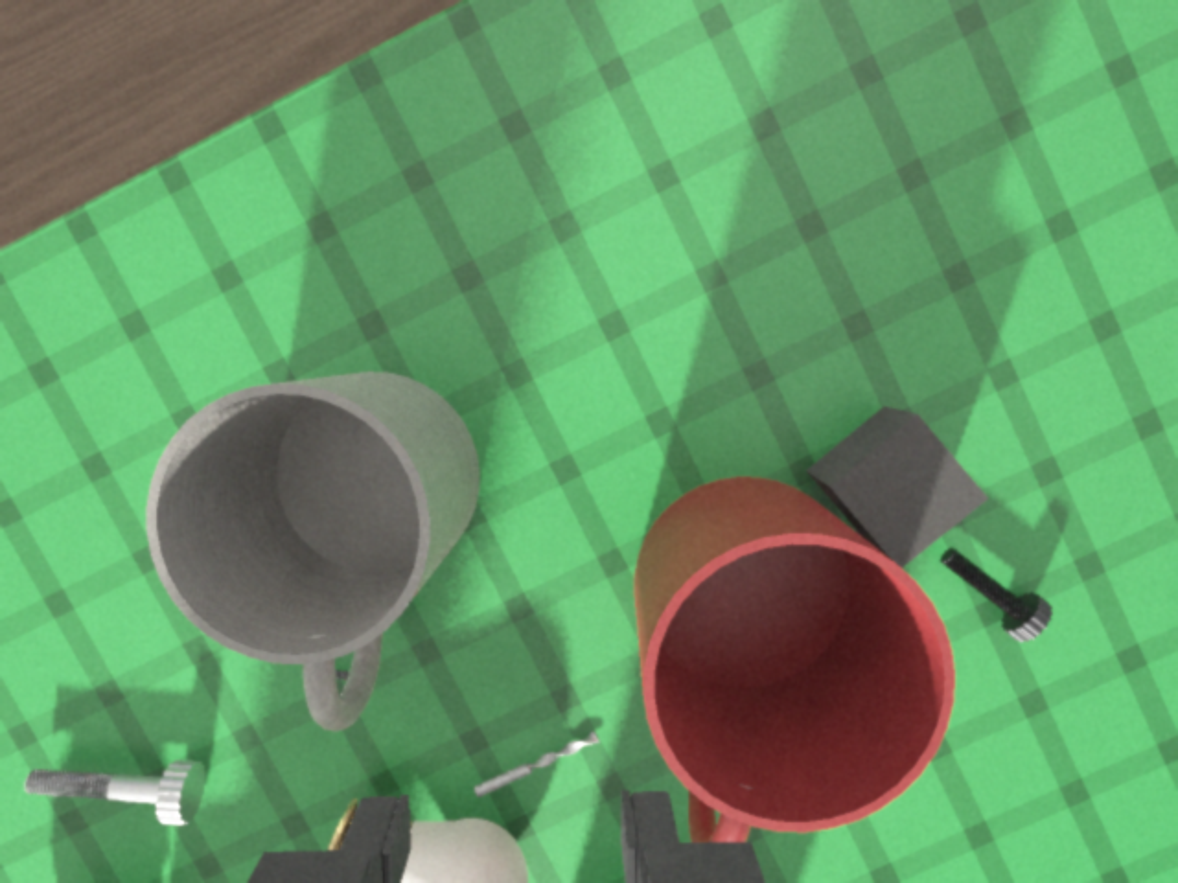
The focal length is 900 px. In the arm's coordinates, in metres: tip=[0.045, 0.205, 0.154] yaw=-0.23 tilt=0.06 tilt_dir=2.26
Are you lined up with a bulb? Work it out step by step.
Bulb: pixel (455, 852)
Where the gripper would land: (568, 556)
Error right in the picture ≈ -0.042 m
Error up in the picture ≈ -0.106 m
Picture right, in the arm's axes = (cos(yaw), sin(yaw)) = (cos(-0.23), sin(-0.23)) = (0.974, -0.228)
Picture up, in the arm's axes = (-sin(yaw), cos(yaw)) = (0.228, 0.974)
Move = error right * picture right + error up * picture up = -0.042 * (0.974, -0.228) + (-0.106) * (0.228, 0.974) = (-0.065, -0.094) m
Goal = tip + move = (0.045, 0.205) + (-0.065, -0.094) = (-0.020, 0.111) m
Length of the move = sqrt((-0.065)^2 + (-0.094)^2) = 0.114 m
Lined up (within 0.02 m)? 0.114 >= 0.02, so no
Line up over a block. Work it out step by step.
Block: pixel (897, 484)
Where the gripper would land: (568, 556)
Error right in the picture ≈ 0.117 m
Error up in the picture ≈ 0.036 m
Picture right, in the arm's axes = (cos(yaw), sin(yaw)) = (cos(-0.23), sin(-0.23)) = (0.974, -0.228)
Picture up, in the arm's axes = (-sin(yaw), cos(yaw)) = (0.228, 0.974)
Move = error right * picture right + error up * picture up = 0.117 * (0.974, -0.228) + 0.036 * (0.228, 0.974) = (0.122, 0.008) m
Goal = tip + move = (0.045, 0.205) + (0.122, 0.008) = (0.167, 0.213) m
Length of the move = sqrt(0.122^2 + 0.008^2) = 0.122 m
Lined up before moving (within 0.02 m)? 0.122 >= 0.02, so no
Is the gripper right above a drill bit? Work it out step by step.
Drill bit: pixel (531, 768)
Where the gripper would land: (568, 556)
Error right in the picture ≈ -0.016 m
Error up in the picture ≈ -0.088 m
Picture right, in the arm's axes = (cos(yaw), sin(yaw)) = (cos(-0.23), sin(-0.23)) = (0.974, -0.228)
Picture up, in the arm's axes = (-sin(yaw), cos(yaw)) = (0.228, 0.974)
Move = error right * picture right + error up * picture up = -0.016 * (0.974, -0.228) + (-0.088) * (0.228, 0.974) = (-0.036, -0.082) m
Goal = tip + move = (0.045, 0.205) + (-0.036, -0.082) = (0.009, 0.123) m
Length of the move = sqrt((-0.036)^2 + (-0.082)^2) = 0.090 m
Lined up (within 0.02 m)? 0.090 >= 0.02, so no
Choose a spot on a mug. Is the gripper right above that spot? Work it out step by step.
Mug: pixel (785, 661)
Where the gripper would land: (568, 556)
Error right in the picture ≈ 0.087 m
Error up in the picture ≈ -0.042 m
Picture right, in the arm's axes = (cos(yaw), sin(yaw)) = (cos(-0.23), sin(-0.23)) = (0.974, -0.228)
Picture up, in the arm's axes = (-sin(yaw), cos(yaw)) = (0.228, 0.974)
Move = error right * picture right + error up * picture up = 0.087 * (0.974, -0.228) + (-0.042) * (0.228, 0.974) = (0.075, -0.061) m
Goal = tip + move = (0.045, 0.205) + (0.075, -0.061) = (0.120, 0.144) m
Length of the move = sqrt(0.075^2 + (-0.061)^2) = 0.097 m
Lined up (within 0.02 m)? 0.097 >= 0.02, so no
